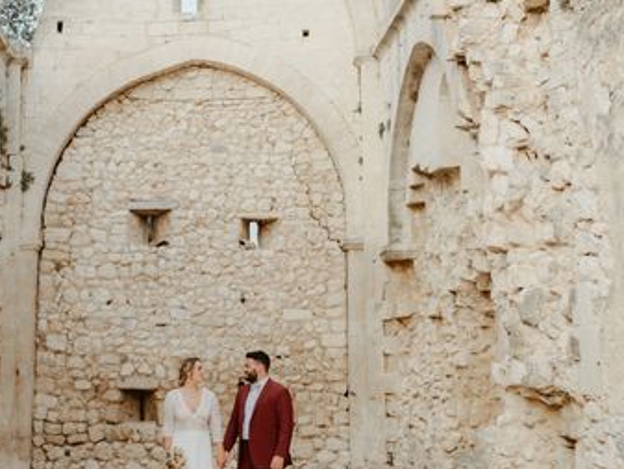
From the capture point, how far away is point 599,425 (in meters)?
5.55

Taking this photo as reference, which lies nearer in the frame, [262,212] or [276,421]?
[276,421]

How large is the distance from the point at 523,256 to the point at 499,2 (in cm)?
196

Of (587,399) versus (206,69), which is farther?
(206,69)

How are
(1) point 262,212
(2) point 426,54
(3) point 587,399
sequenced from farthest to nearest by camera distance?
(1) point 262,212 > (2) point 426,54 > (3) point 587,399

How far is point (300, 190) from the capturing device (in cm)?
1153

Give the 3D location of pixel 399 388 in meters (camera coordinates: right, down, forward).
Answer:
(1.05, 1.89, 10.58)

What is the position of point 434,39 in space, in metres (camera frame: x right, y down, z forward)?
(1.25, -2.01, 8.96)

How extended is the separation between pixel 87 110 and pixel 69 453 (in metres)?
4.54

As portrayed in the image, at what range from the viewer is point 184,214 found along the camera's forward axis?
11273mm

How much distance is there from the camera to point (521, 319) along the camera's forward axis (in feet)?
20.9

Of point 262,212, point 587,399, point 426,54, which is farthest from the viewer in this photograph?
point 262,212

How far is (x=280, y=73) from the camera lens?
1160 centimetres

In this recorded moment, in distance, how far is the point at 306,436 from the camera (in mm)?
10918

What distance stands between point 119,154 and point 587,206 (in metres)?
7.25

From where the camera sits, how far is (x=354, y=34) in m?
11.7

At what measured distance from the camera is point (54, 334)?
10.8m

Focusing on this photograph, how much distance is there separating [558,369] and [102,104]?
7580 mm

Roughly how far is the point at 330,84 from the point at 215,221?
8.05ft

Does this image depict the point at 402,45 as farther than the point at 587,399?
Yes

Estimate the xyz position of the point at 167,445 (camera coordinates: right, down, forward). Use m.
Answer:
(-1.12, 1.64, 6.48)

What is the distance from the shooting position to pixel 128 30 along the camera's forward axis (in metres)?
11.5

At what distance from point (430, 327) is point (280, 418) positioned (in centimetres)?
356
